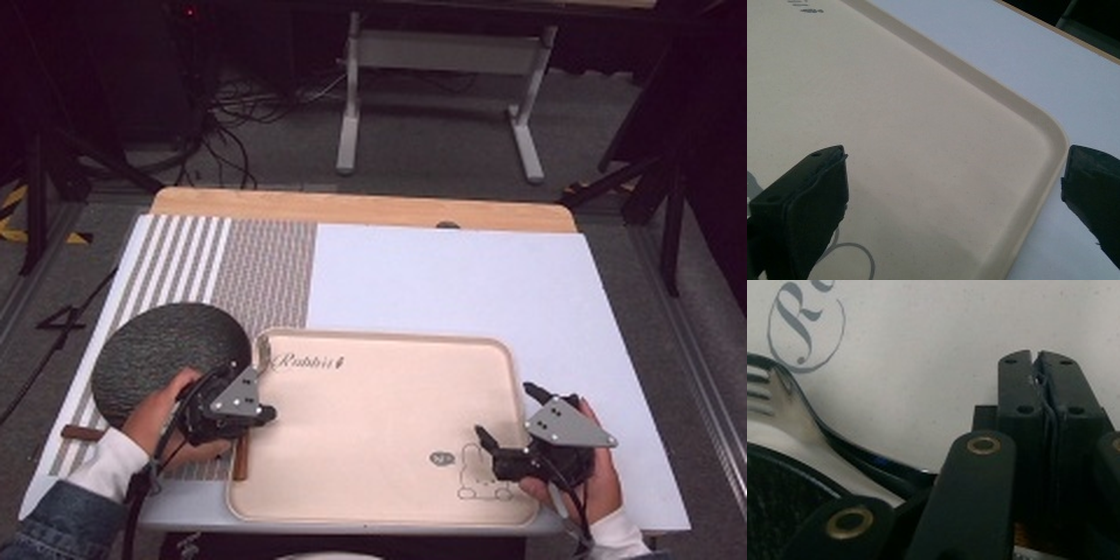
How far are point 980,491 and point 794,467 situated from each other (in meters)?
0.059

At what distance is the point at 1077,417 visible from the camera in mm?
75

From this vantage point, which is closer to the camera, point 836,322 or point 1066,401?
point 1066,401

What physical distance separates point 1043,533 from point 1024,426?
0.027 m

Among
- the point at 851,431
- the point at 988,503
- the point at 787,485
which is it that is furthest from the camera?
the point at 851,431

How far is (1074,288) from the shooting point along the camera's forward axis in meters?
0.111

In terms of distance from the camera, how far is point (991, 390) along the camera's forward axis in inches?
4.43

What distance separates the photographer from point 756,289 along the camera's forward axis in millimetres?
153

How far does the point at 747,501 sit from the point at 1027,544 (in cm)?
7.3

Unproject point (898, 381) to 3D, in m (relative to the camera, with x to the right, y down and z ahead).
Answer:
(-0.010, -0.012, 0.125)

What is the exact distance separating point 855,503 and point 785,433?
0.234 ft

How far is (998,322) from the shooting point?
0.117 m

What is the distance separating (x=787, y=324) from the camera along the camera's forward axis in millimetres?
144

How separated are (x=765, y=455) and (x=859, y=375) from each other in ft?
0.118

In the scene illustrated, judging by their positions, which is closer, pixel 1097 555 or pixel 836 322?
pixel 1097 555

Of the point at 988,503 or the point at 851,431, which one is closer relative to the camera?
the point at 988,503

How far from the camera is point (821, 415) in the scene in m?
0.132

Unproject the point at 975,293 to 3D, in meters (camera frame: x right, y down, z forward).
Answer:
(0.013, -0.040, 0.122)

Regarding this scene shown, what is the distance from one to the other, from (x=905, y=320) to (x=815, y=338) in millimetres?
32

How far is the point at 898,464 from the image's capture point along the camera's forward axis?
0.111m

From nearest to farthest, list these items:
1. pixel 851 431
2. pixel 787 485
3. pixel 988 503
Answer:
1. pixel 988 503
2. pixel 787 485
3. pixel 851 431

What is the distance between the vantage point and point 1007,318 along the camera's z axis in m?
0.116

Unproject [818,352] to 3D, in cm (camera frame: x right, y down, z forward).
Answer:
(-3.7, -2.2, 13.7)
